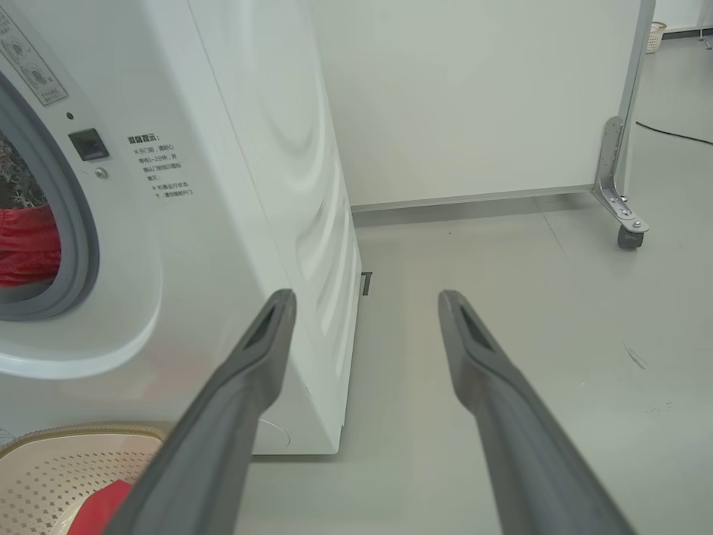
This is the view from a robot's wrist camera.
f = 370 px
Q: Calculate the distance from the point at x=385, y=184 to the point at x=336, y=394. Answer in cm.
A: 53
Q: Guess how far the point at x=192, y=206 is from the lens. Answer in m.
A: 0.25
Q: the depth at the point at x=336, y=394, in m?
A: 0.48
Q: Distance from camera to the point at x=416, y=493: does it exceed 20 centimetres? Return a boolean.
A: true
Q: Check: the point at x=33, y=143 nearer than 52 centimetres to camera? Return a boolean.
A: true
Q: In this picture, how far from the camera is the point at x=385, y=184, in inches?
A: 34
